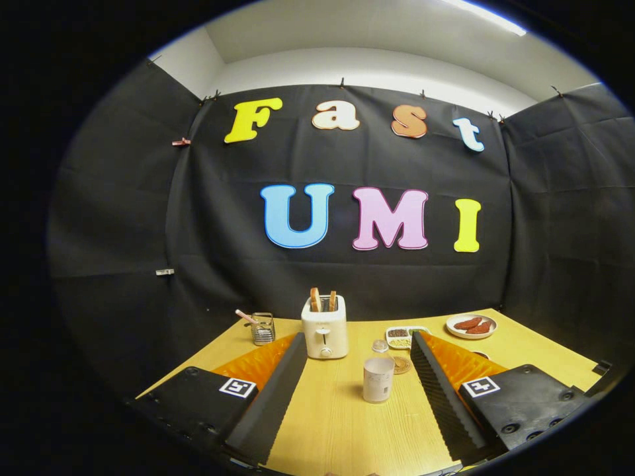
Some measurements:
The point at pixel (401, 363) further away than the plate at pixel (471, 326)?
no

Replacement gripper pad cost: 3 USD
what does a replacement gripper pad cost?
3 USD

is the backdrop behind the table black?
Yes, it's black.

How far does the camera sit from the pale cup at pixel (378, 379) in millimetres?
291 millimeters

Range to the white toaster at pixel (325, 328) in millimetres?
515 millimeters

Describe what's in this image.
A two-jaw gripper faces a wooden table with kitchen items on it, in front of black curtains with colourful letters.

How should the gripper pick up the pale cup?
Grip it gently around its sides and keep it upright.

